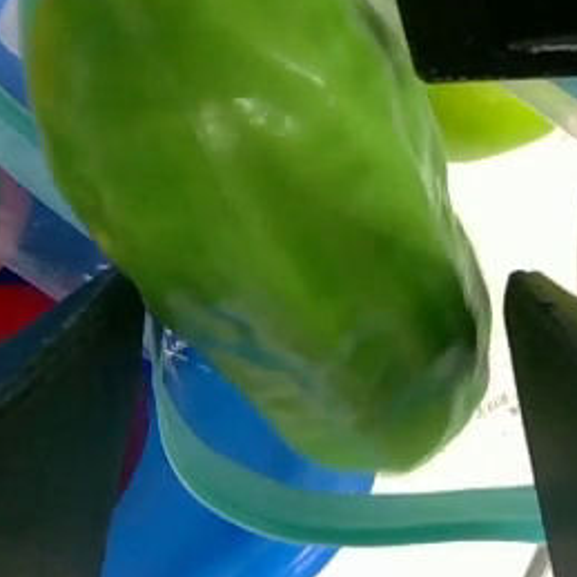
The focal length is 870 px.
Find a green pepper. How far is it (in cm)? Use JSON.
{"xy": [237, 125], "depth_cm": 10.1}
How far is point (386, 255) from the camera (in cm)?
11.6
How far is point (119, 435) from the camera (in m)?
0.13
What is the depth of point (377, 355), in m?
0.12
